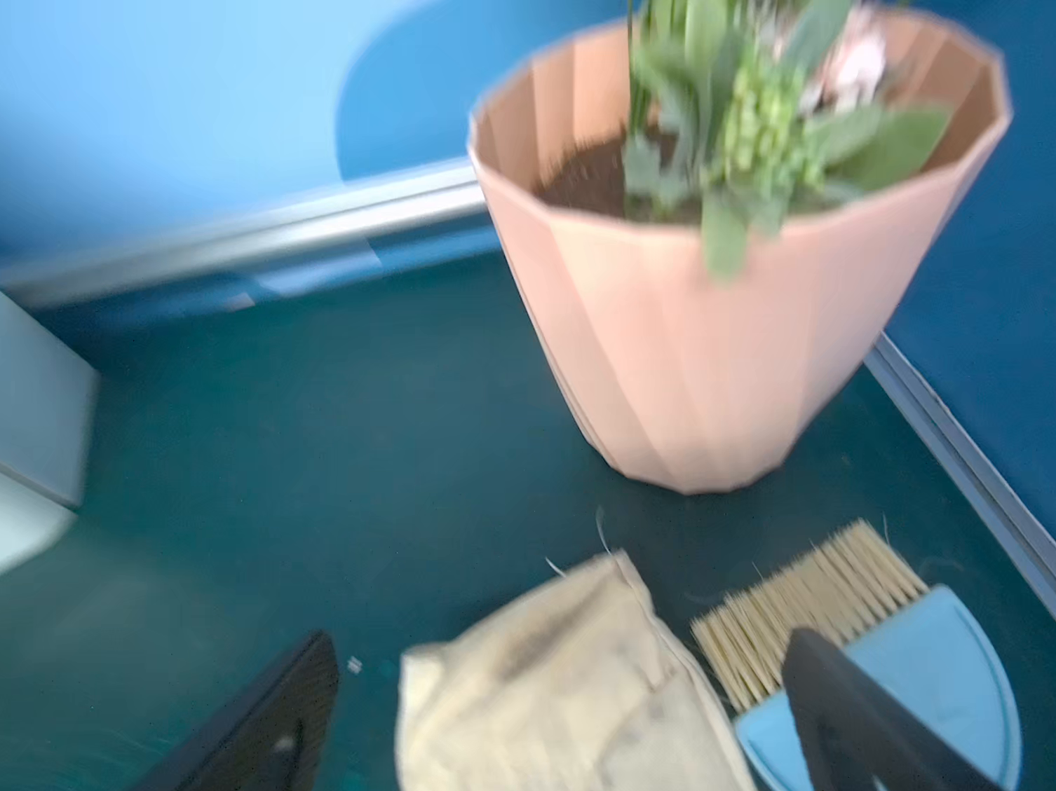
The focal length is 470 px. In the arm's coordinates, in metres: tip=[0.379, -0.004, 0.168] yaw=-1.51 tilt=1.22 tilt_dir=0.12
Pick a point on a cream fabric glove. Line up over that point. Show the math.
Cream fabric glove: at (569, 713)
Going straight down, the gripper lands at: (604, 776)
Gap right in the picture: about -0.015 m
Gap up in the picture: about 0.023 m
Picture right, in the arm's axes = (cos(yaw), sin(yaw)) = (cos(-1.51), sin(-1.51)) = (0.061, -0.998)
Picture up, in the arm's axes = (-sin(yaw), cos(yaw)) = (0.998, 0.061)
Move = gap right * picture right + gap up * picture up = -0.015 * (0.061, -0.998) + 0.023 * (0.998, 0.061) = (0.022, 0.016) m
Goal = tip + move = (0.379, -0.004) + (0.022, 0.016) = (0.401, 0.012) m
Length of the move = sqrt(0.022^2 + 0.016^2) = 0.027 m
Lined up already (within 0.02 m)? 0.027 >= 0.02, so no
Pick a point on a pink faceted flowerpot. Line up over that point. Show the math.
Pink faceted flowerpot: at (715, 312)
Going straight down, the gripper lands at: (604, 776)
Gap right in the picture: about 0.055 m
Gap up in the picture: about 0.103 m
Picture right, in the arm's axes = (cos(yaw), sin(yaw)) = (cos(-1.51), sin(-1.51)) = (0.061, -0.998)
Picture up, in the arm's axes = (-sin(yaw), cos(yaw)) = (0.998, 0.061)
Move = gap right * picture right + gap up * picture up = 0.055 * (0.061, -0.998) + 0.103 * (0.998, 0.061) = (0.106, -0.049) m
Goal = tip + move = (0.379, -0.004) + (0.106, -0.049) = (0.485, -0.053) m
Length of the move = sqrt(0.106^2 + (-0.049)^2) = 0.117 m
Lined up already (within 0.02 m)? 0.117 >= 0.02, so no
